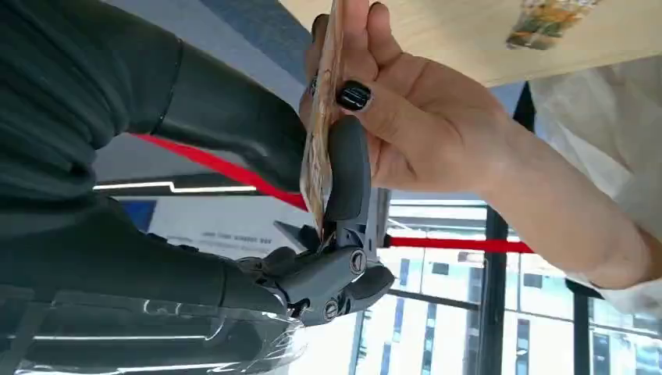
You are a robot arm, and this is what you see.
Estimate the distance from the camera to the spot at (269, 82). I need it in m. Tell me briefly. The depth is 1.96 meters.
